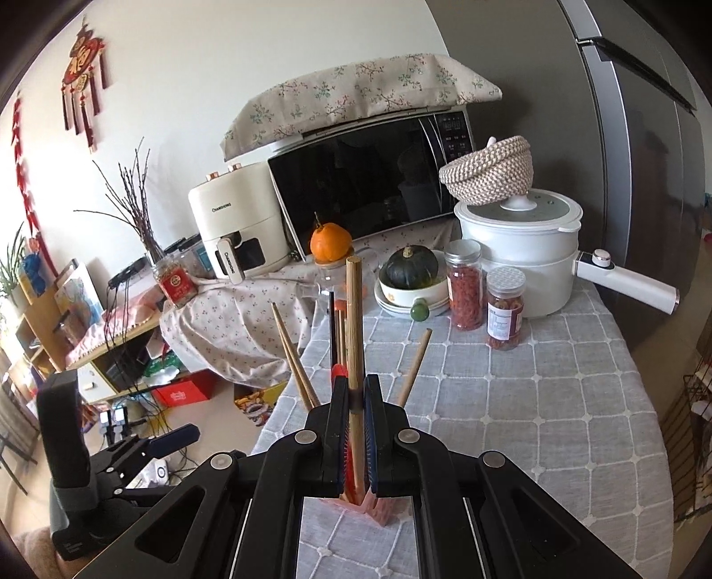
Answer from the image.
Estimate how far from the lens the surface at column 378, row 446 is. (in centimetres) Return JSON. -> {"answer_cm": 7.6}
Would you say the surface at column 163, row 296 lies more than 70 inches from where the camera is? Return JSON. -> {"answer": false}
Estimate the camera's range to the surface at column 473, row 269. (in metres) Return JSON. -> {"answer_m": 0.383}
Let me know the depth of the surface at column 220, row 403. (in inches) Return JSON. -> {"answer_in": 36.0}
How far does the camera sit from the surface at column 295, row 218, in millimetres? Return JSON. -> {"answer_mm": 553}
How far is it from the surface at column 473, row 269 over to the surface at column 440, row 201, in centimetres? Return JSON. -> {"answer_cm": 27.1}
